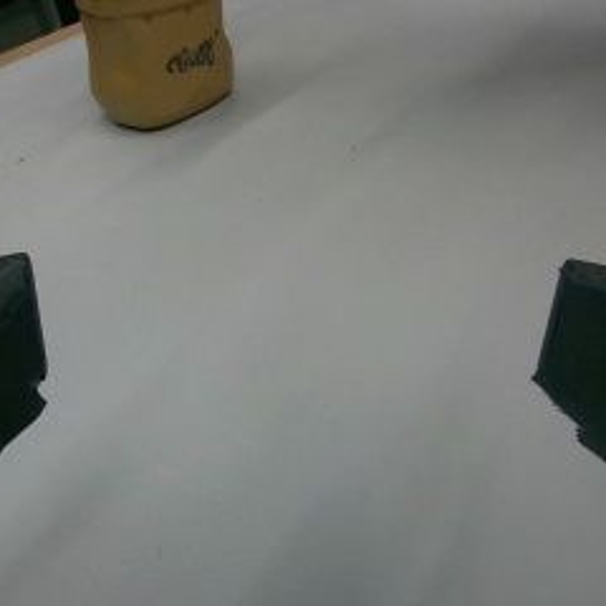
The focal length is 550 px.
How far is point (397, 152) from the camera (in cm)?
26.6
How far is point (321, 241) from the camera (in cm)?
22.3
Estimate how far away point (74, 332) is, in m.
0.200
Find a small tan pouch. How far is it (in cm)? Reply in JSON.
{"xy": [160, 56], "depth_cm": 28.3}
